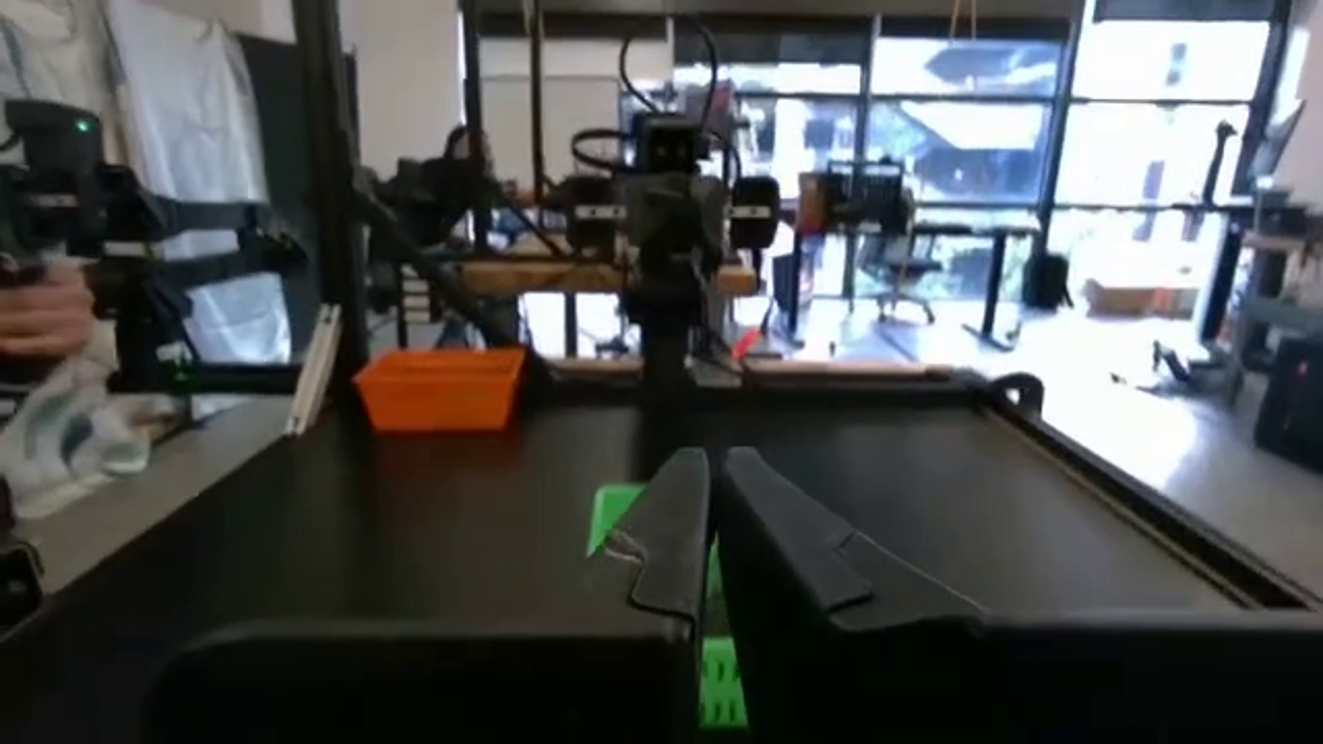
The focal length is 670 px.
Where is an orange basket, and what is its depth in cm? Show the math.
Location: (435, 391)
Endpoints: (358, 390), (513, 390)
Span in pixels = 513 - 358 = 155 px
Actual span ~ 14.8 cm
Depth = focal length * actual span / span in pixels = 670 * 14.8 / 155 = 64.0 cm
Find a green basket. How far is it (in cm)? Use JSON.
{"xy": [724, 693], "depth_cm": 32.7}
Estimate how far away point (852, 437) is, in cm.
64.4
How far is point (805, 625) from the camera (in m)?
0.06
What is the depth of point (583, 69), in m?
3.21
